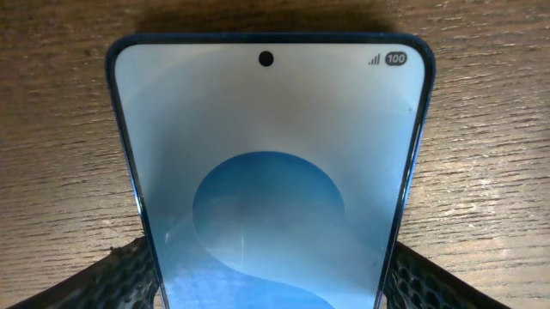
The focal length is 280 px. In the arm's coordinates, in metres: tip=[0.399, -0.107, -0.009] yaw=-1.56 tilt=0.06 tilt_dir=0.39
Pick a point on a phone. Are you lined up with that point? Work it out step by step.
Phone: at (270, 120)
Where the gripper would land: (273, 253)
Gap right in the picture ≈ 0.000 m
Gap up in the picture ≈ 0.050 m
Picture right, in the arm's axes = (cos(yaw), sin(yaw)) = (cos(-1.56), sin(-1.56)) = (0.011, -1.000)
Picture up, in the arm's axes = (-sin(yaw), cos(yaw)) = (1.000, 0.011)
Move = gap right × picture right + gap up × picture up = 0.000 × (0.011, -1.000) + 0.050 × (1.000, 0.011) = (0.050, 0.001) m
New position = tip + move = (0.399, -0.107) + (0.050, 0.001) = (0.449, -0.106) m
Length of the move = √(0.050² + 0.001²) = 0.050 m
Lined up (within 0.02 m)? 0.050 ≥ 0.02, so no
